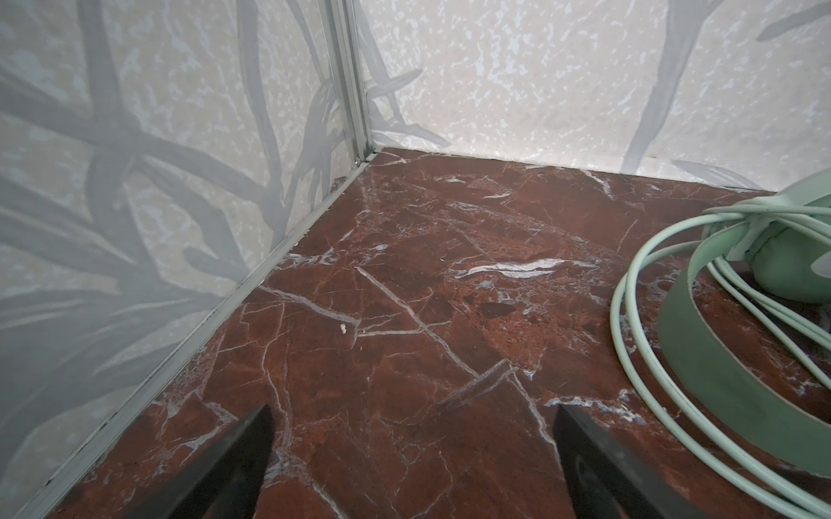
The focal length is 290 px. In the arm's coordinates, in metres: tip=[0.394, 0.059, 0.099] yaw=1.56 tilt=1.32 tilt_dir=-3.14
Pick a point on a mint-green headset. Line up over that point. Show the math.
Mint-green headset: pixel (748, 408)
Going straight down, the gripper lands at: (421, 498)
Offset right in the picture ≈ 0.168 m
Offset up in the picture ≈ 0.025 m
Picture right, in the arm's axes = (cos(yaw), sin(yaw)) = (cos(1.56), sin(1.56)) = (0.011, 1.000)
Picture up, in the arm's axes = (-sin(yaw), cos(yaw)) = (-1.000, 0.011)
Move = offset right × picture right + offset up × picture up = 0.168 × (0.011, 1.000) + 0.025 × (-1.000, 0.011) = (-0.023, 0.168) m
Goal = tip + move = (0.394, 0.059) + (-0.023, 0.168) = (0.371, 0.227) m
Length of the move = √((-0.023)² + 0.168²) = 0.170 m
Lined up to begin with (within 0.02 m)? 0.170 ≥ 0.02, so no
